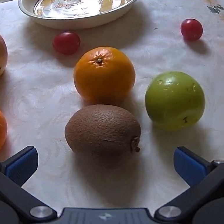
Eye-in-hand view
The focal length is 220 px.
What is the true 3D distance from the floral tablecloth at (43, 98) to the larger green apple at (174, 99)?
Answer:
Around 13.3 cm.
How far are the cream plate at (84, 22) and the brown kiwi at (103, 132) from each other?
Answer:
Around 16.0 cm.
Quick check: the brown kiwi at (103, 132) wider than 3 cm? Yes or no?
Answer:
Yes.
